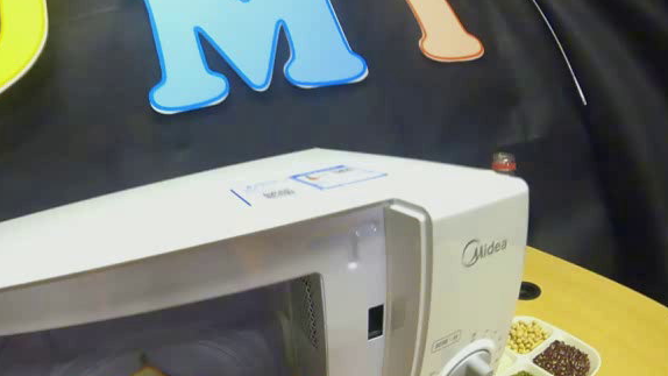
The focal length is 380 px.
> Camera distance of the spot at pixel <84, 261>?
roughly 13.1 centimetres
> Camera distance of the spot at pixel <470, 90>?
roughly 69.0 centimetres
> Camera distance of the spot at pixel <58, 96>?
roughly 37.7 centimetres
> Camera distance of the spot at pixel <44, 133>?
roughly 36.8 centimetres
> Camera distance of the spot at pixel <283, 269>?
roughly 16.2 centimetres
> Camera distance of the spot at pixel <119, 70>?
roughly 41.6 centimetres
